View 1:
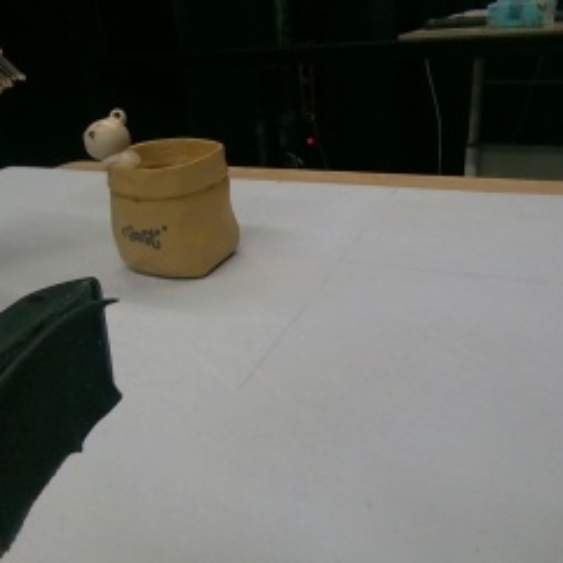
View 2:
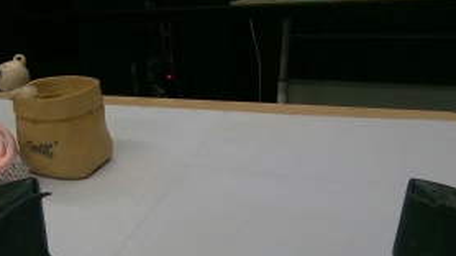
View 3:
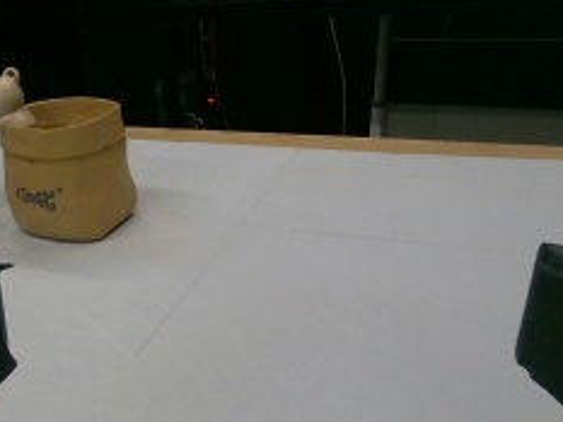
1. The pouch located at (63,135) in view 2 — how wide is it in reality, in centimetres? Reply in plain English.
From the image, the width of the pouch located at (63,135) in view 2 is estimated at 7.8 centimetres.
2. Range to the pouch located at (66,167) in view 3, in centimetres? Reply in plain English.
Relative to the camera, the pouch located at (66,167) in view 3 sits at a depth of 31.1 centimetres.
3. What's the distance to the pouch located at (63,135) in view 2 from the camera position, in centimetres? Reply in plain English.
The distance between the lens and the pouch located at (63,135) in view 2 is 29.8 centimetres.
